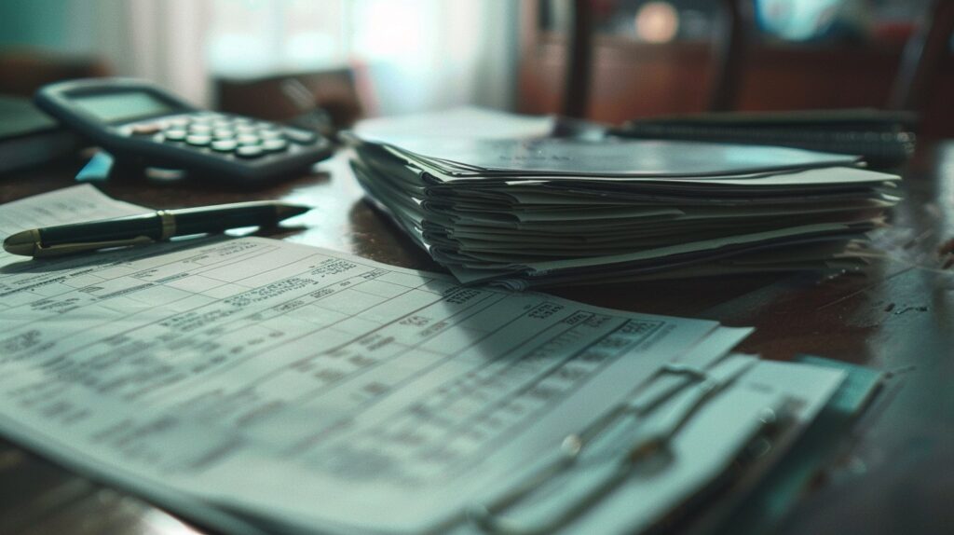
Give me a length estimate for the calculator. Report lengths in m.
Answer:
0.149 m
Seen from the camera, which is farther off, the black pen barrel @ (104, 230) or the calculator?
Answer:
The calculator
How long is the calculator keypad at its longest point? Report lengths in m.
Answer:
0.096 m
How far is the stack of papers @ (617, 204) to the calculator display screen @ (121, 106)? Report lengths in m.
Answer:
0.318 m
camera to the calculator display screen distance pls
Report lengths in m.
Answer:
0.652 m
